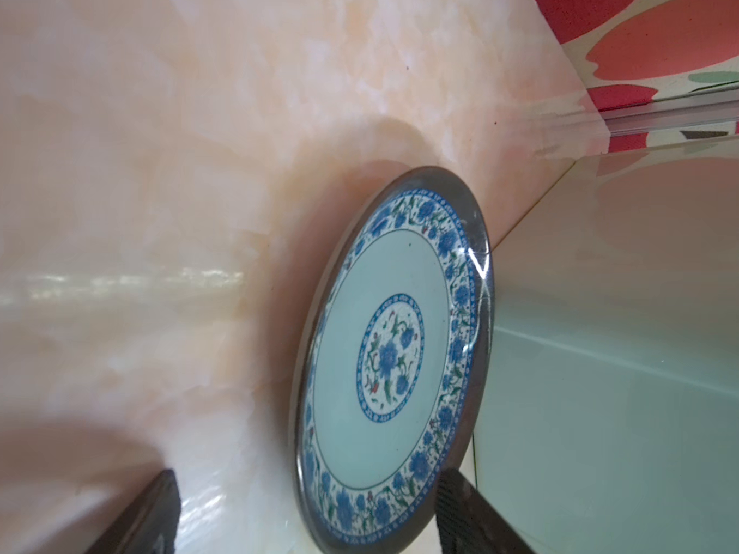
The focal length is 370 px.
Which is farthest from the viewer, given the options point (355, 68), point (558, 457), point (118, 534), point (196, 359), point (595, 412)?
point (558, 457)

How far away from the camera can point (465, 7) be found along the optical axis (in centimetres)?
19.6

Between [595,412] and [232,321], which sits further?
[595,412]

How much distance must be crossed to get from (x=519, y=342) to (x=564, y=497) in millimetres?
98

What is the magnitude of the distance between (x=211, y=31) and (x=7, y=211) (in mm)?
61

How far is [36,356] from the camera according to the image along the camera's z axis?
0.209ft

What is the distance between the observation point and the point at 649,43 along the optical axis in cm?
41.7

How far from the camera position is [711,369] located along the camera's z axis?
6.70 inches

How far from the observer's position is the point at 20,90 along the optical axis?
0.06m

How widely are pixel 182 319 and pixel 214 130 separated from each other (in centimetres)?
4.7

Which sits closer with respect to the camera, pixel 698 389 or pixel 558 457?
pixel 698 389

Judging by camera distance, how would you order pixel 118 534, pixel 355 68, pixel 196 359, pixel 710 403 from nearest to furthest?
pixel 118 534, pixel 196 359, pixel 355 68, pixel 710 403

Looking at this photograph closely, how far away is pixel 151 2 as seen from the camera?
75 mm

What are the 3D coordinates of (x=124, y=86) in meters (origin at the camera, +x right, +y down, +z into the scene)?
(-0.054, -0.039, 0.072)

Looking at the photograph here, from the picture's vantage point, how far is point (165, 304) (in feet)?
0.28

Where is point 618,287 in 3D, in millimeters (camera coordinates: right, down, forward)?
(114, 5, 193)

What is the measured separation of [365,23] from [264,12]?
1.89 inches

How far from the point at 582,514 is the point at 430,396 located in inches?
4.74

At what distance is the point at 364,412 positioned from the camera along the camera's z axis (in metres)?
0.16

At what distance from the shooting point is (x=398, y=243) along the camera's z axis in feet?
0.53

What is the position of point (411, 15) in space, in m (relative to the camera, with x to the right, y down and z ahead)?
(0.016, -0.102, 0.158)

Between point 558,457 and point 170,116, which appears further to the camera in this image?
point 558,457

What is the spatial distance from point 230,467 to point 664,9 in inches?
18.45
